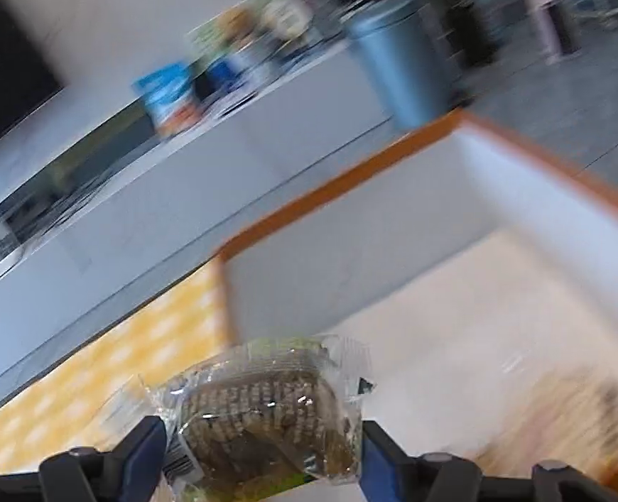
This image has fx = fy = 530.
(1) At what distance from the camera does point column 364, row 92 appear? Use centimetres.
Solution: 173.3 cm
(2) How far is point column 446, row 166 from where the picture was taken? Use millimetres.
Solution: 399 mm
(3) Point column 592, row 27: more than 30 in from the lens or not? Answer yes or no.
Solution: yes
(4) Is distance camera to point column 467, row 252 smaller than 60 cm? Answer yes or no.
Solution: yes
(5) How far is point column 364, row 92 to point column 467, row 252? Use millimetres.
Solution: 1408 mm
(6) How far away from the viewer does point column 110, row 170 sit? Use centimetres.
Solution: 185.5 cm
